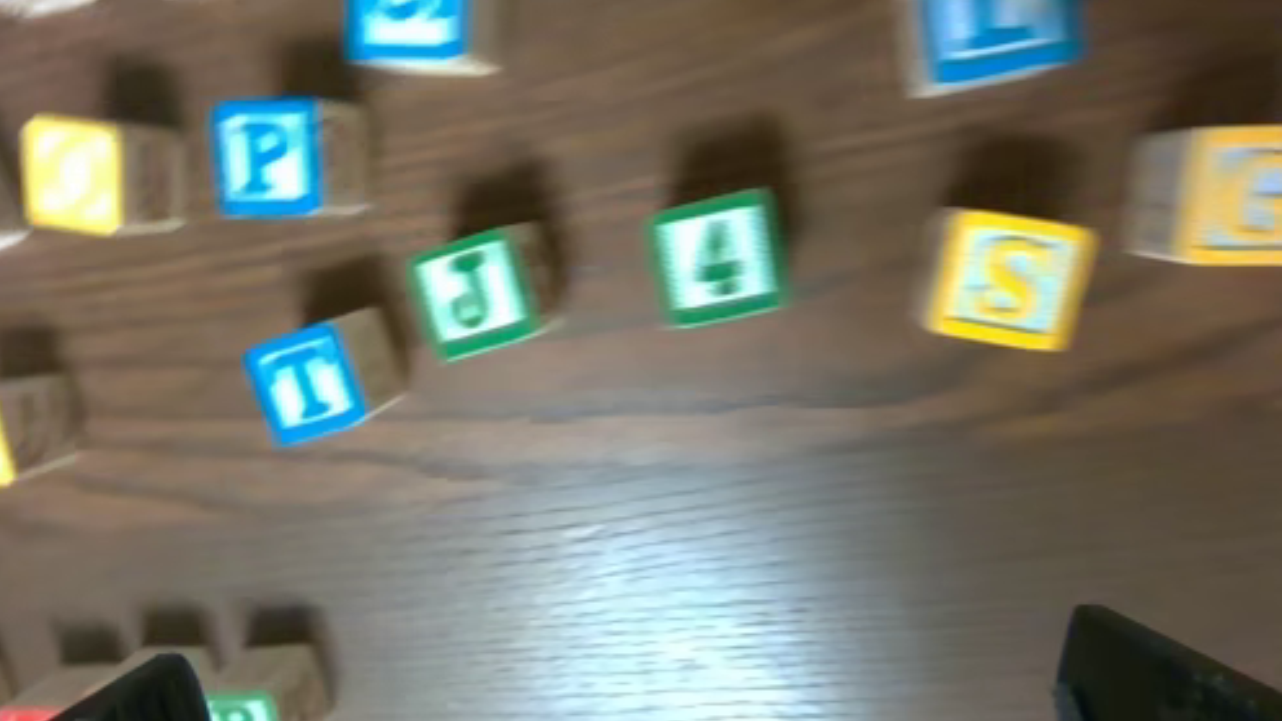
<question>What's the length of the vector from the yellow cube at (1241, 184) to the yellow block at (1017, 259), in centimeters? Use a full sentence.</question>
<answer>A string stretched from the yellow cube at (1241, 184) to the yellow block at (1017, 259) would measure 4.8 cm.</answer>
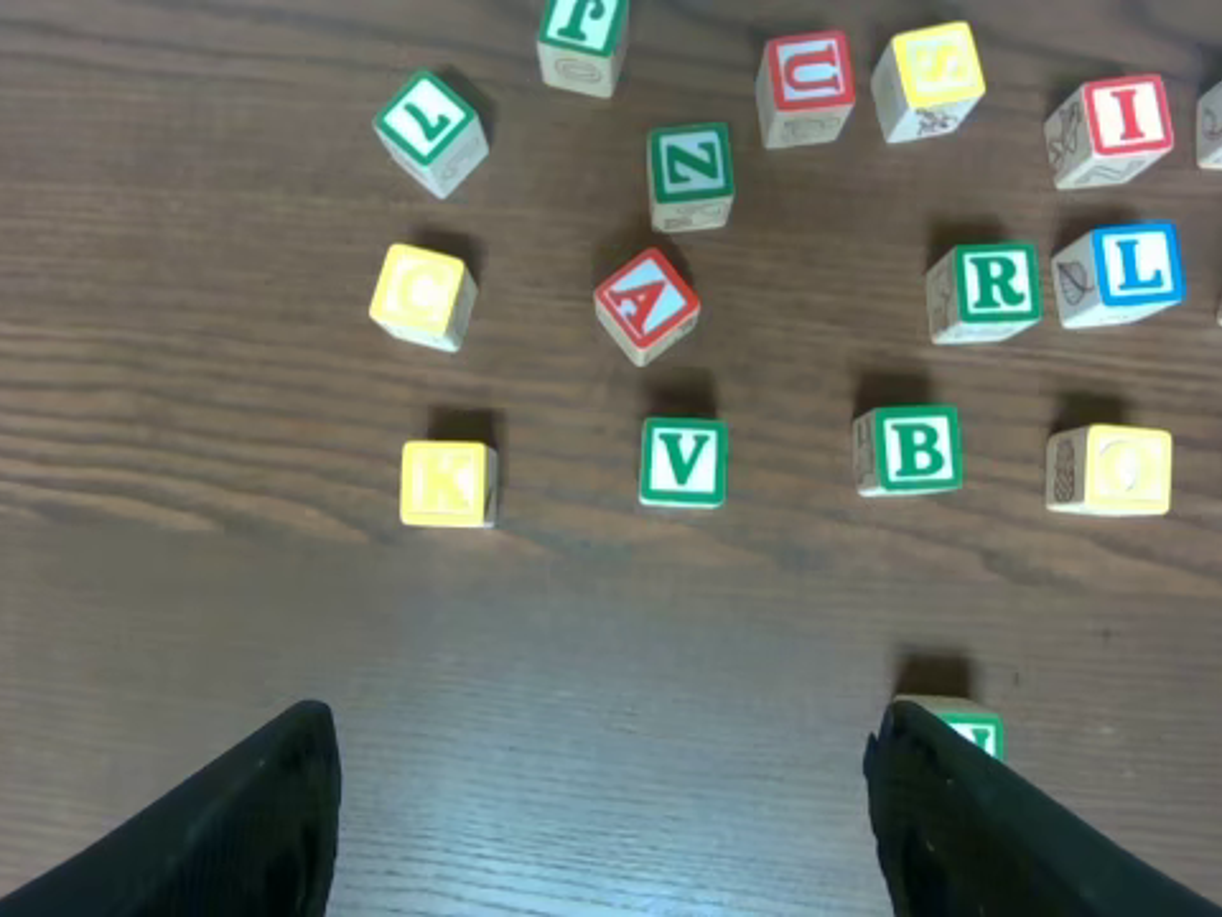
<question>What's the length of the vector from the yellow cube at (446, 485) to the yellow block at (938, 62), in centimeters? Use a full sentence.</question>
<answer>A string stretched from the yellow cube at (446, 485) to the yellow block at (938, 62) would measure 24.1 cm.</answer>
